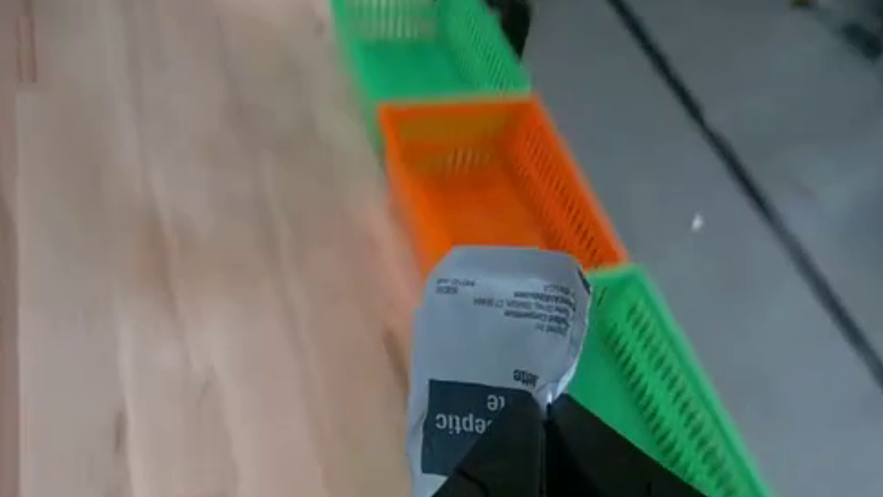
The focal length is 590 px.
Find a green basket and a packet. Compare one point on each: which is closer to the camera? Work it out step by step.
Green basket: at (421, 39), depth ≈ 49.7 cm
Packet: at (499, 335), depth ≈ 11.4 cm
Depths: 11.4 < 49.7
Answer: packet
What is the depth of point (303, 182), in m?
0.392
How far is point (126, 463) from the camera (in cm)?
27.9
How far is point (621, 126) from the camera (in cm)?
190.9
